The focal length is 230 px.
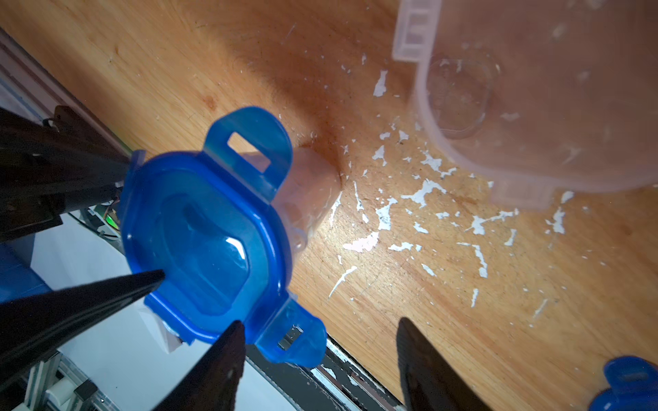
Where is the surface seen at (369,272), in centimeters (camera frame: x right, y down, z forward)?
(5.0, 7.0, 24.1)

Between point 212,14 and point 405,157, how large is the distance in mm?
222

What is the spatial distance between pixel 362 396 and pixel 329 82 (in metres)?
0.339

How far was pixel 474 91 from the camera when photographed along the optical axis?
0.584 ft

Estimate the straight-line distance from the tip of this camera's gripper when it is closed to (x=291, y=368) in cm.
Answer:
26.8

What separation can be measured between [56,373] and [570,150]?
0.956 m

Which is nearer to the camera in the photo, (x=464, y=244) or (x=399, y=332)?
(x=399, y=332)

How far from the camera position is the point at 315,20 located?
7.75 inches

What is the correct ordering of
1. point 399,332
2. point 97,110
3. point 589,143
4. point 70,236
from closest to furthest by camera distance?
1. point 399,332
2. point 589,143
3. point 97,110
4. point 70,236

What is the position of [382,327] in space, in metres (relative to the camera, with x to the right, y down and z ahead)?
(0.066, 0.130, 0.252)

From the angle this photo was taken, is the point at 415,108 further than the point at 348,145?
No

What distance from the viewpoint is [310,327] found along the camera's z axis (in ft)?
0.319

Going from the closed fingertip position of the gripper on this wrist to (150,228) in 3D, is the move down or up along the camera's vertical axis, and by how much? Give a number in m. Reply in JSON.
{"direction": "up", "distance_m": 0.039}

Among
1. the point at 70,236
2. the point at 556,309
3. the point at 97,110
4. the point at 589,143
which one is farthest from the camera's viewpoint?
the point at 70,236

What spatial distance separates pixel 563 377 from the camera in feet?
0.694

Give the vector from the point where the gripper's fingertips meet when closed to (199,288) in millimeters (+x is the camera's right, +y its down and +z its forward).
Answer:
(-56, -13, 10)

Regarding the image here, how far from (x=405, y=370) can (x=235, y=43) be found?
0.267 meters

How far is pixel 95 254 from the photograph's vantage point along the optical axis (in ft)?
1.196

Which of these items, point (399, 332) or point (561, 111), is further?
point (561, 111)

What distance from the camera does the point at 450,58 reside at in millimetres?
177

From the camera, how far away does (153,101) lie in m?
0.265

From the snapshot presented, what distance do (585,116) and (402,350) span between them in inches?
8.07

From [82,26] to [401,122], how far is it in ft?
1.230

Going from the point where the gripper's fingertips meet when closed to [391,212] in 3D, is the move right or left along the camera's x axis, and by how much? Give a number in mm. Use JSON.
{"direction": "right", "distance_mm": 66}

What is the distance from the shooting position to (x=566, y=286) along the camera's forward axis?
19.3 cm

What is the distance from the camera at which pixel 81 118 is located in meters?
0.302

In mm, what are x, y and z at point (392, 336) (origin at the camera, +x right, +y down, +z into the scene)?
(78, 138, 251)
